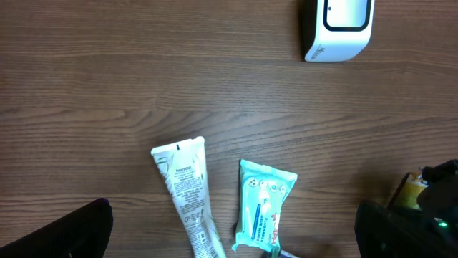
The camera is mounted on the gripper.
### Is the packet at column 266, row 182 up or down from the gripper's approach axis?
Go down.

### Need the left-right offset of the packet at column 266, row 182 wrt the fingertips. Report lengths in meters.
Roughly 0.05 meters right.

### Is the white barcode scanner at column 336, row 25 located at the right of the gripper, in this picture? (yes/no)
yes

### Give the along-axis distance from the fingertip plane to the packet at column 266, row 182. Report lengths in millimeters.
178 millimeters from the fingertips.

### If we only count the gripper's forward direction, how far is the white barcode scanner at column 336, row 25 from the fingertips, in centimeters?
Roughly 30 centimeters ahead of the tips.

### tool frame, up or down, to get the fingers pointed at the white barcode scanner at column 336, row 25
Go up.

